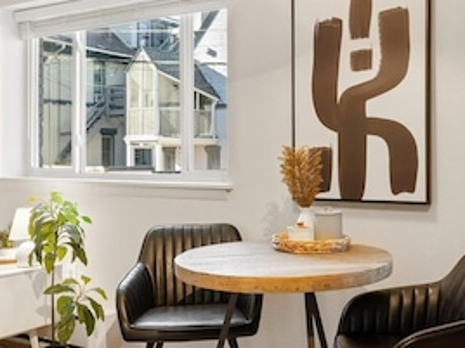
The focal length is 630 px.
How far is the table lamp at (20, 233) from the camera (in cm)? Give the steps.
Edges: (19, 207), (23, 266)
Real size ≈ 35.4 cm
Apparent size = √((23 - 19)² + (266 - 207)²) = 59 px
Distance from the camera = focal length × real size / apparent size = 630 × 35.4 / 59 = 378.0 cm
